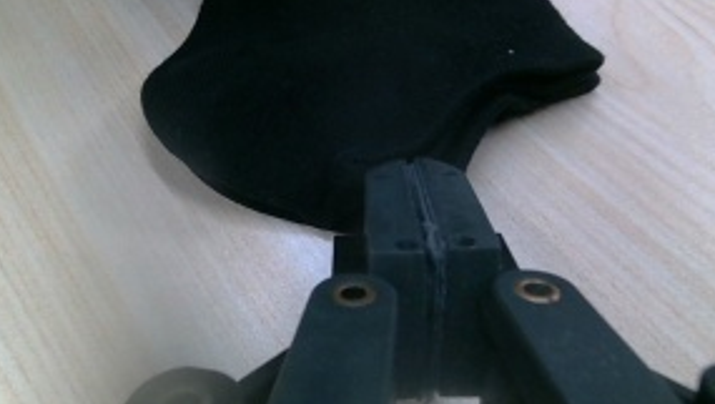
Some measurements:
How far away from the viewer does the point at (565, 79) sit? approximately 5.0 in
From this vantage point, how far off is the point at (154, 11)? approximately 5.7 in
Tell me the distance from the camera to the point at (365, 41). approximately 5.1 in
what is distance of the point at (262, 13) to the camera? approximately 5.4 in
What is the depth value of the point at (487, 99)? approximately 4.6 in
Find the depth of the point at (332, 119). approximately 4.5 in
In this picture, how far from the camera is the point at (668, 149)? approximately 5.0 in
